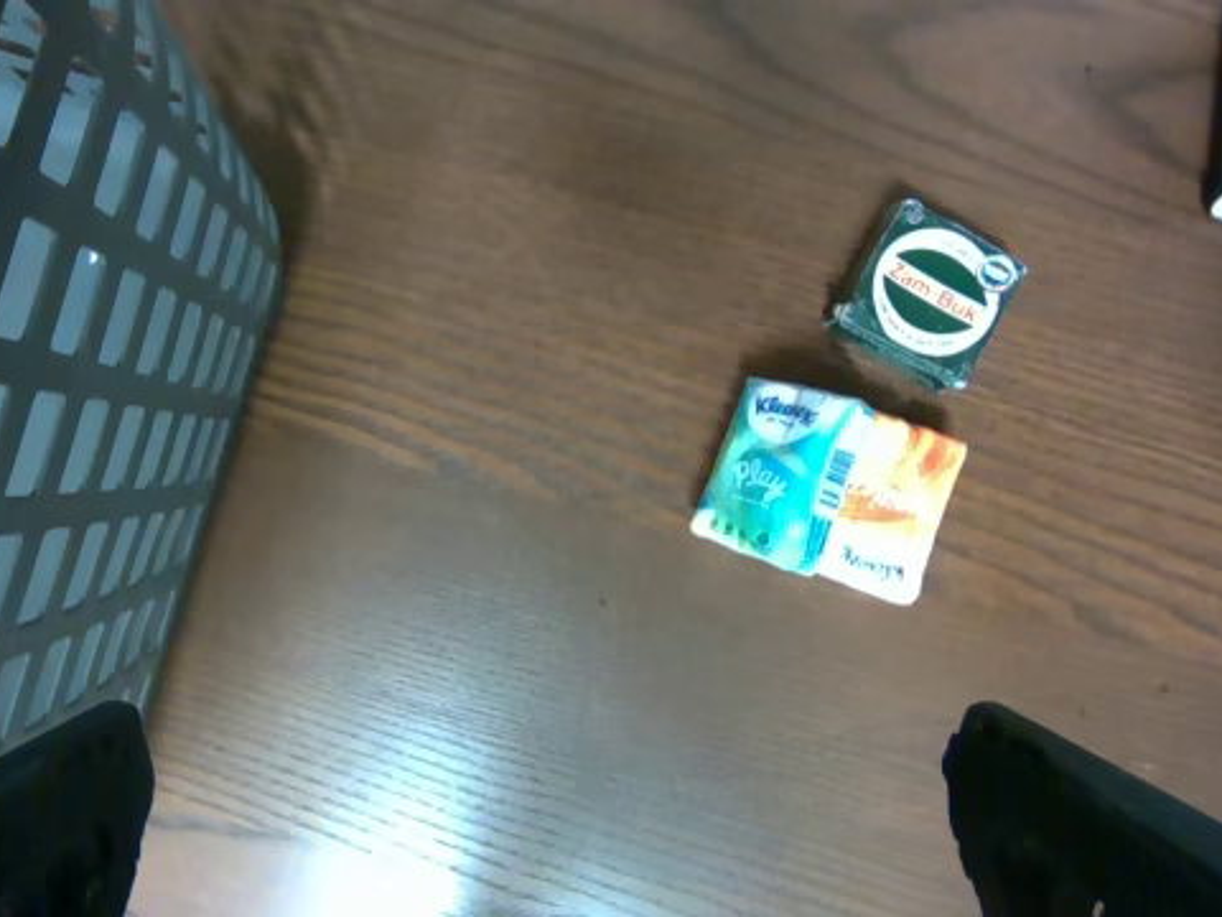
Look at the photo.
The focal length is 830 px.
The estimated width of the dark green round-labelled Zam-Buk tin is 64 mm.
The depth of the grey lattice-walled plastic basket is 169 mm.
